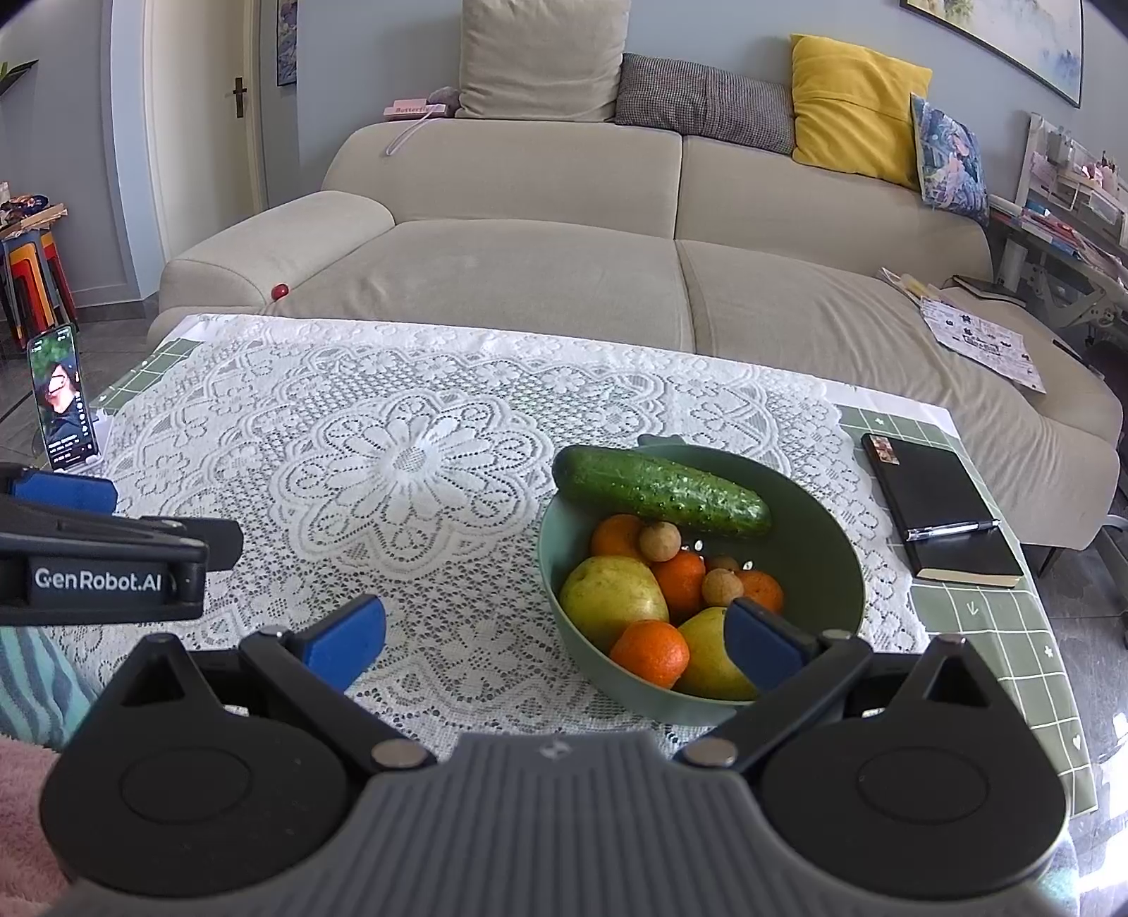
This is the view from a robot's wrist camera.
Do you think the cucumber is narrow enough for the gripper fingers if they open to 5 centimeters? Write 1 for yes and 0 for no.
1
From the viewpoint of the camera, is the green bowl at [832, 565] to the right or left of the cucumber?
right
Which way, up or down in the image, would the cucumber have to slide to end up at the yellow fruit at [706, 653]?
down
Along the camera's axes, how far is it from the yellow fruit at [706, 653] to the green bowl at [832, 565] in each of left/right, up/down and forward/back?
9.8 centimeters to the right, 3.8 centimeters up and 3.9 centimeters forward
